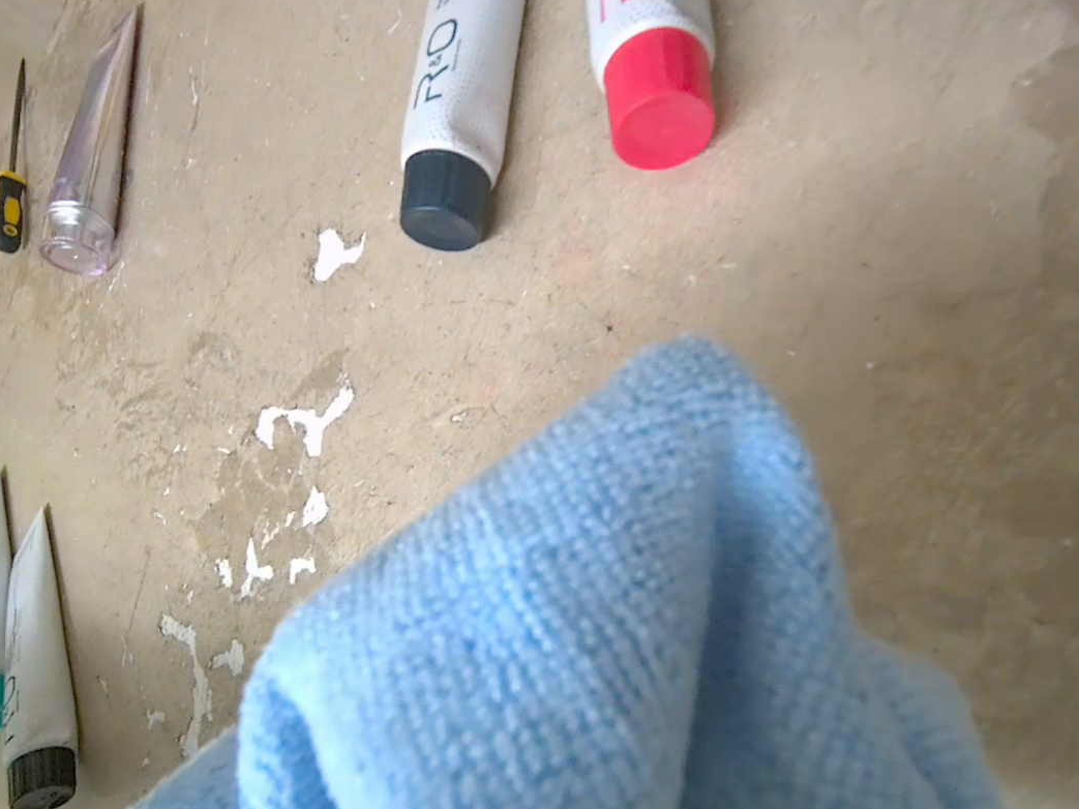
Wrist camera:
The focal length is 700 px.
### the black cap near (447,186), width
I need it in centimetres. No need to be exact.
3 centimetres.

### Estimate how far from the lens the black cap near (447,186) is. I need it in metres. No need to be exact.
0.22 metres.

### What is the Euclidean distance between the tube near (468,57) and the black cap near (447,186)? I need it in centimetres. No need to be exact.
4 centimetres.

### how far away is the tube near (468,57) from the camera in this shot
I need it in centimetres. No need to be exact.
22 centimetres.

